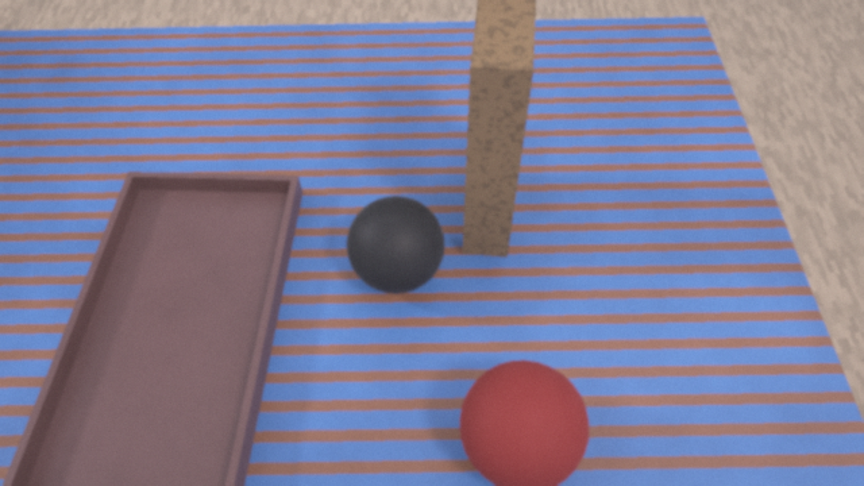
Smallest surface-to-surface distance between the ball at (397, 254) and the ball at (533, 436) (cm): 4.7
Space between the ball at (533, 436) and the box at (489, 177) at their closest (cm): 6.0
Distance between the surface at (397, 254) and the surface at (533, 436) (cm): 8.5
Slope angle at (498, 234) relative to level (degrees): 90
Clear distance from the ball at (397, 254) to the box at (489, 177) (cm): 0.9
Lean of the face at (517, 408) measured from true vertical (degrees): 78
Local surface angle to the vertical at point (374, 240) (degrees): 54
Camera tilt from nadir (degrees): 35
